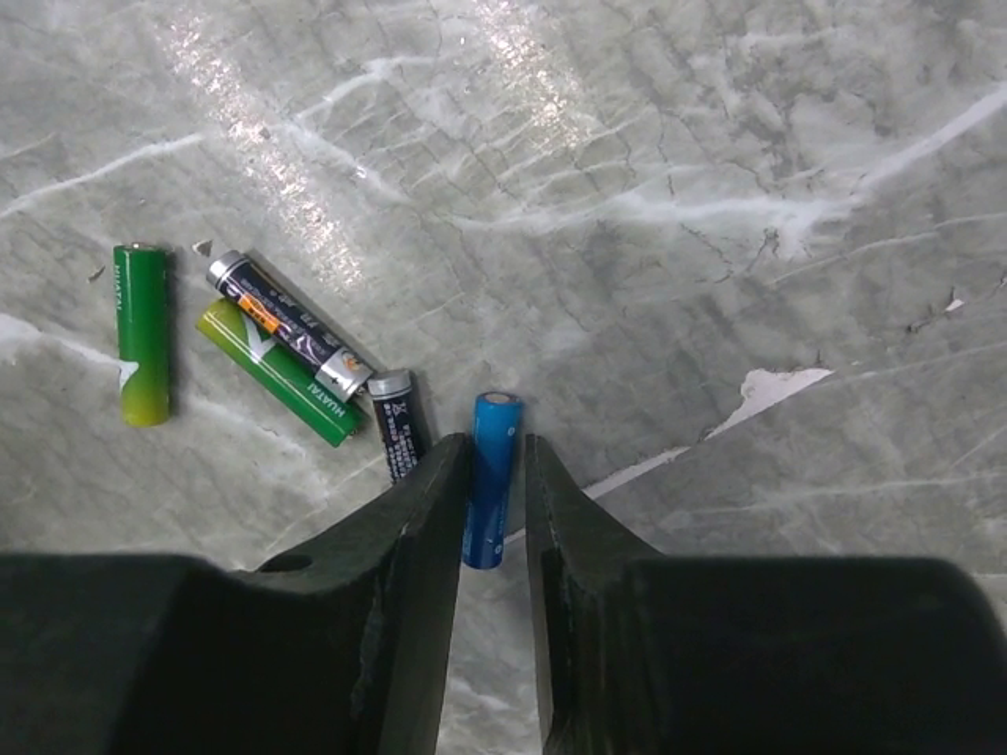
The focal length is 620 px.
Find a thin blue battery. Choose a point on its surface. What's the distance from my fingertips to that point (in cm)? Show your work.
Where the fingertips would meet: pixel (492, 451), depth ≈ 14.9 cm
Thin blue battery: pixel (497, 409), depth ≈ 14.3 cm
Forward = object depth - fingertip depth = 14.3 - 14.9 = -0.6 cm
Right of the fingertips ≈ 0.1 cm
Down from the fingertips ≈ -1.0 cm
Straight-line distance = √(forward² + right² + down²) = √((-0.6)² + 0.1² + (-1.0)²) = 1.2 cm
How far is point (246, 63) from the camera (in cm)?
13.3
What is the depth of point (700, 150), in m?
0.13
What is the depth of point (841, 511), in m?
0.15
